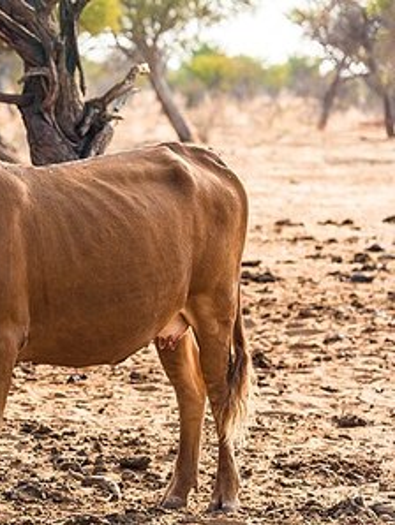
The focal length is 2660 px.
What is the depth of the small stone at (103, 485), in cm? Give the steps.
Endpoints: (83, 476), (122, 496)
Physical size ≈ 19.1 cm
Size in pixels = √((122 - 83)² + (496 - 476)²) = 44 px
Depth = focal length × physical size / size in pixels = 2660 × 19.1 / 44 = 1154.7 cm
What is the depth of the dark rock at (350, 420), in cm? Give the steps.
Endpoints: (333, 421), (366, 420)
Physical size ≈ 17.1 cm
Size in pixels = √((366 - 333)² + (421 - 420)²) = 33 px
Depth = focal length × physical size / size in pixels = 2660 × 17.1 / 33 = 1378.4 cm
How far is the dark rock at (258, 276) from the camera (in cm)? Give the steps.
Endpoints: (241, 279), (280, 278)
Physical size ≈ 32.5 cm
Size in pixels = √((280 - 241)² + (279 - 278)²) = 39 px
Depth = focal length × physical size / size in pixels = 2660 × 32.5 / 39 = 2216.7 cm
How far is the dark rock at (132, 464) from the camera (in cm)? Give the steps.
Endpoints: (118, 461), (151, 461)
Physical size ≈ 15.7 cm
Size in pixels = 151 - 118 = 33 px
Depth = focal length × physical size / size in pixels = 2660 × 15.7 / 33 = 1265.5 cm
